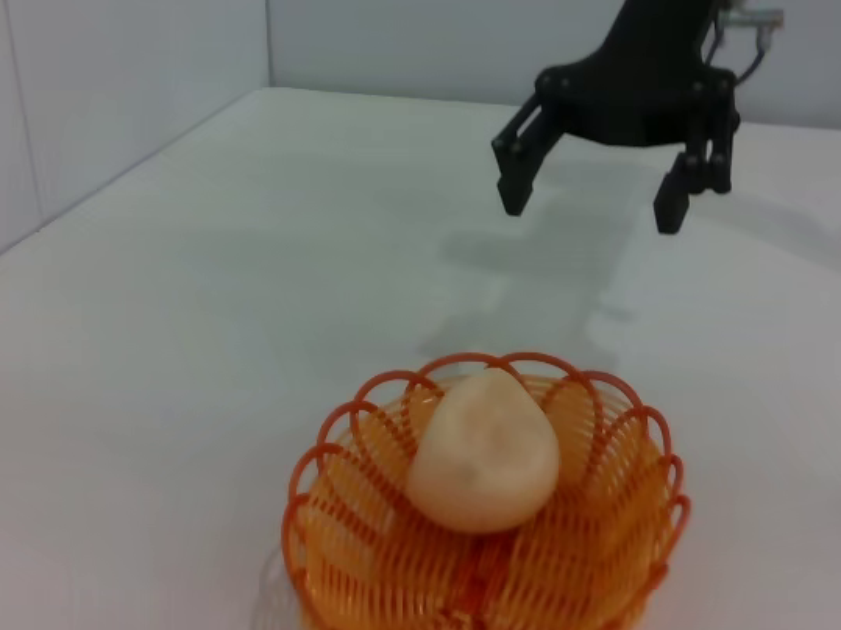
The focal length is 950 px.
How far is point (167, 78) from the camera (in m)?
0.77
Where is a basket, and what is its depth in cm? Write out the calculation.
Position in the image: (378, 573)
Edges: (289, 495), (682, 495)
Size in pixels = 682 - 289 = 393 px
Actual size ≈ 14.2 cm
Depth = focal length * actual size / size in pixels = 950 * 14.2 / 393 = 34.3 cm
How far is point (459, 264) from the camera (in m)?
0.60
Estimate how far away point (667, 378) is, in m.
0.48
